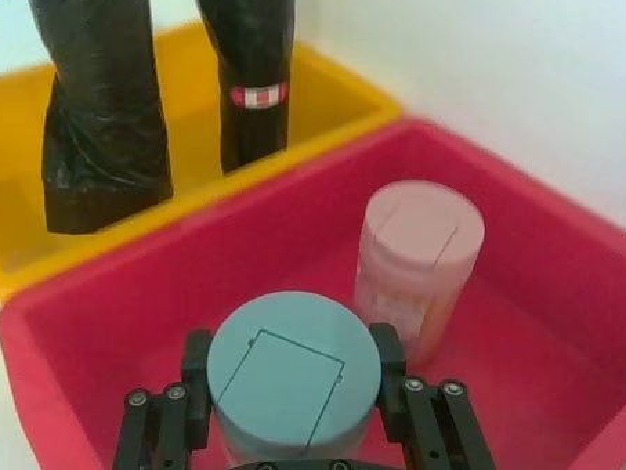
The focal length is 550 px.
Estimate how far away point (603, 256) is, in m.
0.239
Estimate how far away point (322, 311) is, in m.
0.156
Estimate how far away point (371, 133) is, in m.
0.297
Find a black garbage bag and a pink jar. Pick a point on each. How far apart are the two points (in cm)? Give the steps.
Black garbage bag: pixel (102, 104), depth ≈ 23.8 cm
Pink jar: pixel (422, 256), depth ≈ 21.0 cm
Difference in the image plane ≈ 14.7 cm
Depth difference = 23.8 − 21.0 = 2.8 cm
Total distance = √(difference in the image plane² + depth difference²) = √(14.7² + 2.8²) = 15.0 cm
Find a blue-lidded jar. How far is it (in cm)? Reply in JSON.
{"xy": [282, 372], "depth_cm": 14.6}
